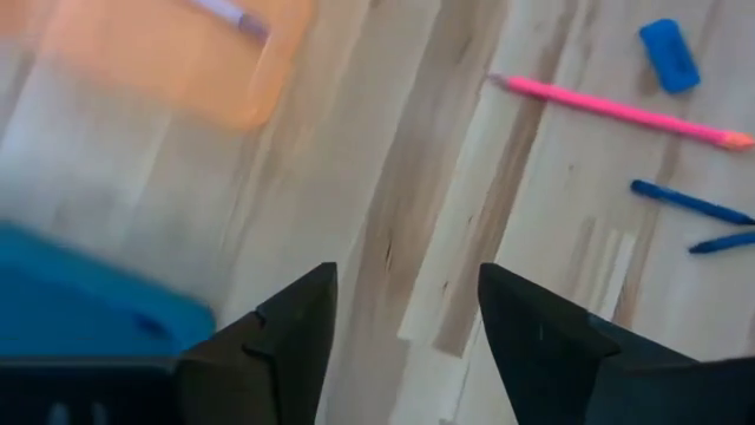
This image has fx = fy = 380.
If the camera pans steadily, which direction, right or left, makes the blue eraser drop out of view soonest?
Answer: Left.
After the wrist spins the camera 360 degrees about its viewing axis, where does the blue eraser appear, left or right?
Answer: Right.
